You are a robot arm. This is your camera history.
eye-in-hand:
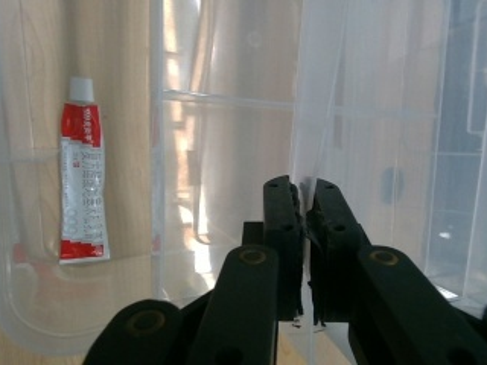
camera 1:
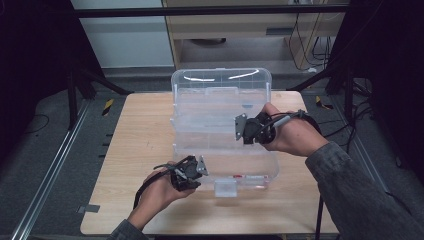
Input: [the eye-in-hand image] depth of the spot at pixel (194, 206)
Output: 29.6 centimeters.
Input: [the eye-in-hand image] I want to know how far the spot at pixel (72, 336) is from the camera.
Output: 27.0 centimeters.
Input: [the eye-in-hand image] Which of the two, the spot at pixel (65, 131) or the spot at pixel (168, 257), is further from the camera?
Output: The spot at pixel (168, 257).
